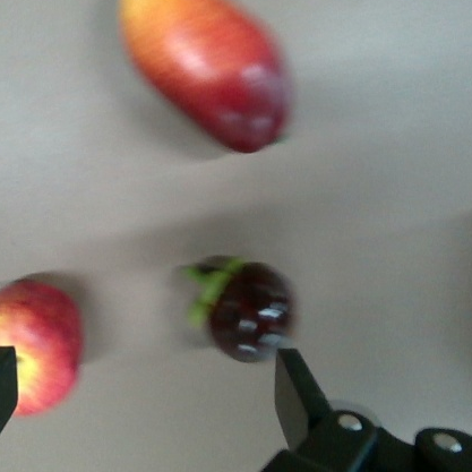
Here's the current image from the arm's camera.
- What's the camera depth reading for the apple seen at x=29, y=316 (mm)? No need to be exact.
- about 241 millimetres
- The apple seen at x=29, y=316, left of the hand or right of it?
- left
